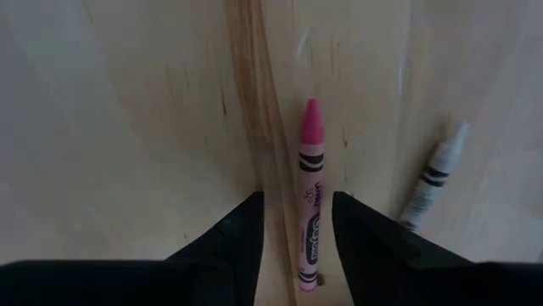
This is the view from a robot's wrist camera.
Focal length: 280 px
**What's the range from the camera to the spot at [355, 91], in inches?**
3.6 inches

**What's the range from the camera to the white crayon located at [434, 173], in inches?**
4.4 inches

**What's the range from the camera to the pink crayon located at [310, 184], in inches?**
4.1 inches

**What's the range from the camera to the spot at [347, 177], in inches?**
4.2 inches

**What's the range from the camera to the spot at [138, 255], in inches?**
4.4 inches

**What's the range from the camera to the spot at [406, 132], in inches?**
4.0 inches

